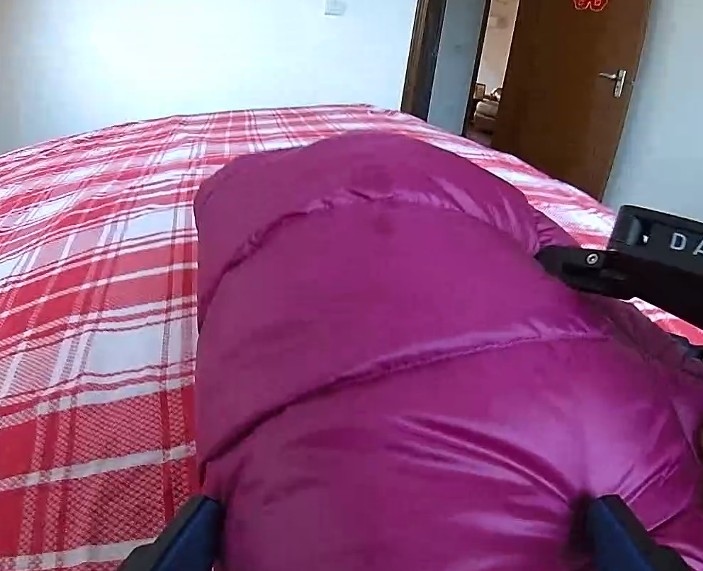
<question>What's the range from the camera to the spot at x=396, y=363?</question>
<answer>106 mm.</answer>
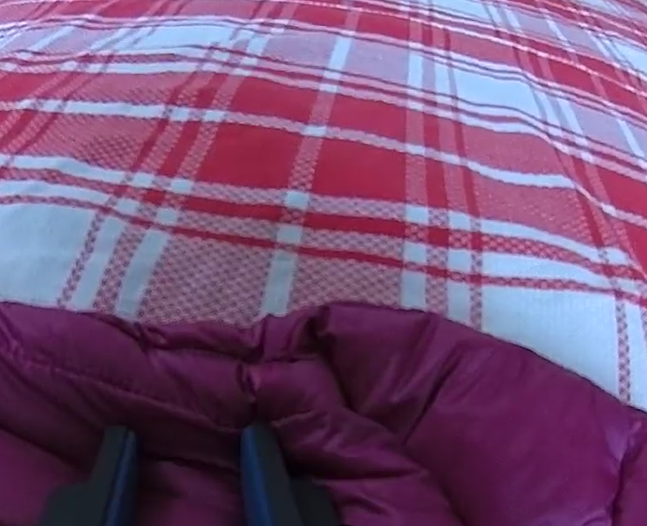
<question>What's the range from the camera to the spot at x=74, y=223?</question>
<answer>158 mm.</answer>
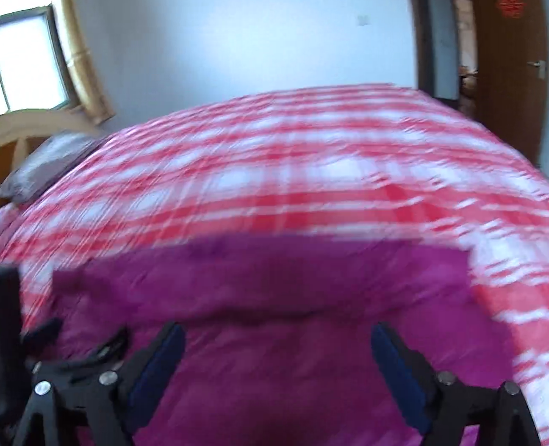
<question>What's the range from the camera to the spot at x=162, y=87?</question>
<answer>1868 mm.</answer>
